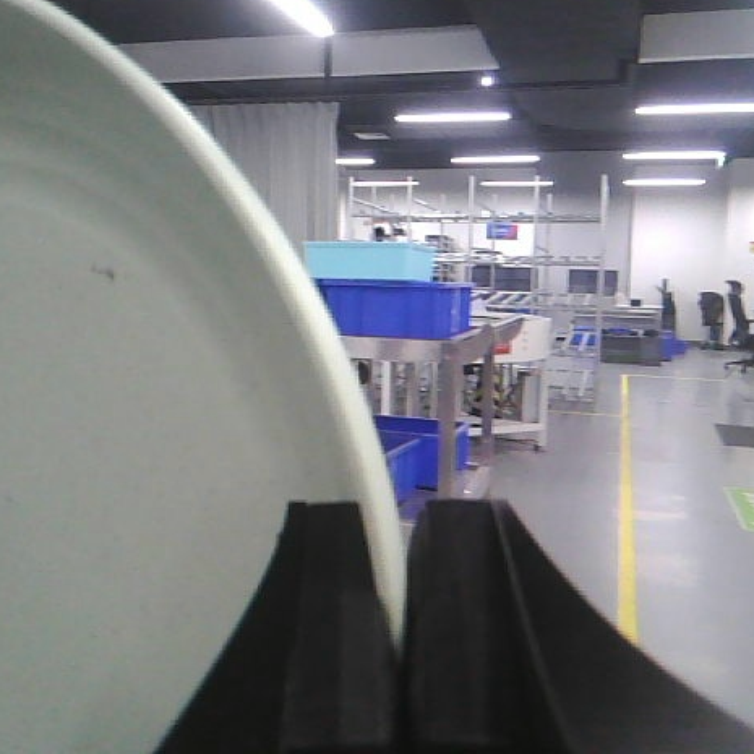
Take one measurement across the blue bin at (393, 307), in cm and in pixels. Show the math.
Actual size ~ 13.8 cm
Edges: (392, 336), (394, 281)
Size in the image = sqrt((394 - 392)**2 + (336 - 281)**2) = 55 px
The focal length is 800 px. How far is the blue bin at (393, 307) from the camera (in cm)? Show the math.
Distance = focal length * actual size / size in the image = 800 * 13.8 / 55 = 200.7 cm
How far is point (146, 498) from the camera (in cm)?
15.2
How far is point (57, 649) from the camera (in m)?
0.162
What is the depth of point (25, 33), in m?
0.130
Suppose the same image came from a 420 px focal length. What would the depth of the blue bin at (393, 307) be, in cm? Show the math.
Distance = focal length * actual size / size in the image = 420 * 13.8 / 55 = 105.4 cm
